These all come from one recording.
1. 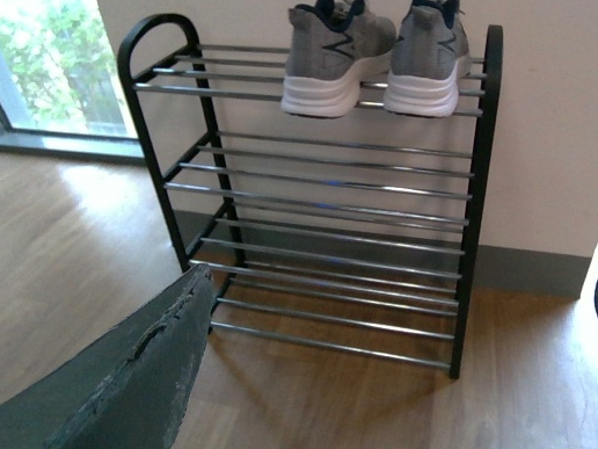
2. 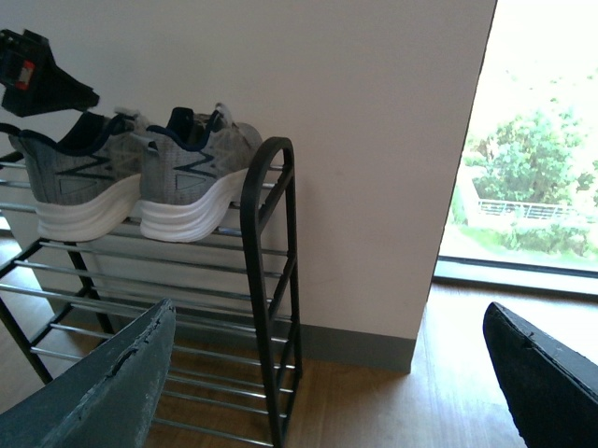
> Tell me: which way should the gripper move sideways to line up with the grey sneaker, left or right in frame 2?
left
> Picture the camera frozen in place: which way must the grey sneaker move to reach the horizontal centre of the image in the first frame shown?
left
